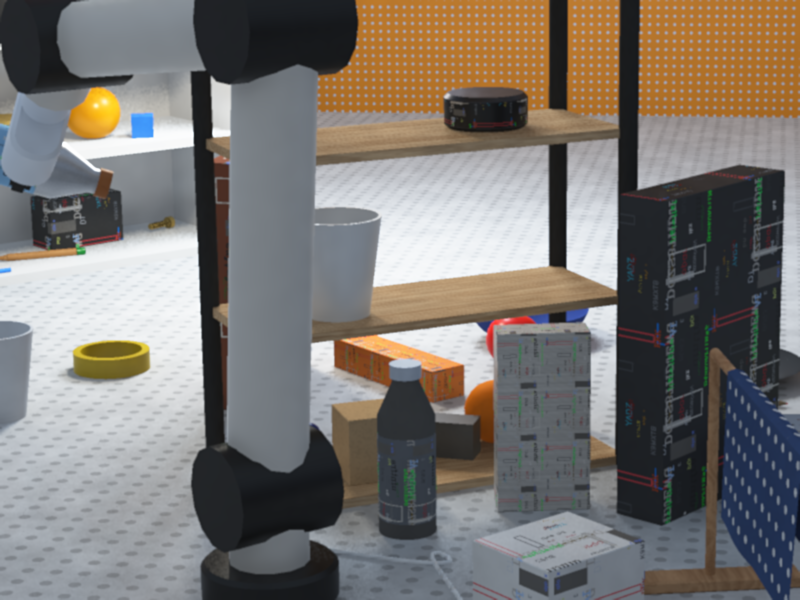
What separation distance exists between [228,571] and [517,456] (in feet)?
1.154

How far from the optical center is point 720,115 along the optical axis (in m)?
4.343

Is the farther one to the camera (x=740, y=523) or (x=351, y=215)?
(x=351, y=215)

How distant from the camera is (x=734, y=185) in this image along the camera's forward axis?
6.339 feet

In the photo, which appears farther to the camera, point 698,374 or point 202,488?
point 698,374

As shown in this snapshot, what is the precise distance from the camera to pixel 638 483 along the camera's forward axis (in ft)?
6.367

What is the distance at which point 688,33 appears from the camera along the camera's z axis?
4314mm

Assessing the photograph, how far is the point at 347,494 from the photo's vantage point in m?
2.005

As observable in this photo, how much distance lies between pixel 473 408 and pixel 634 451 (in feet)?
0.806

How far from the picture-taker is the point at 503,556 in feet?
5.342

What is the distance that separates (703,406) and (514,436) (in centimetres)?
18.4

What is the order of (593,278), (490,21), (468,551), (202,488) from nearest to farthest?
(202,488)
(468,551)
(593,278)
(490,21)

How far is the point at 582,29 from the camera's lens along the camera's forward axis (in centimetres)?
435.2

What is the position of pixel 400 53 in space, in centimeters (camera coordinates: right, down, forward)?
(0.1, -54.0, 443.7)

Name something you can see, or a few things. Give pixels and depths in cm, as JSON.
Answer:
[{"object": "box", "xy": [542, 416], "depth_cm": 195.4}]

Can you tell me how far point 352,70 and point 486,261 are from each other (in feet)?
4.974

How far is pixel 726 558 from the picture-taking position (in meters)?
1.848

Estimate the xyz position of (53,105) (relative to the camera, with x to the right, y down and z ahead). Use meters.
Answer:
(-0.331, -0.186, 1.933)
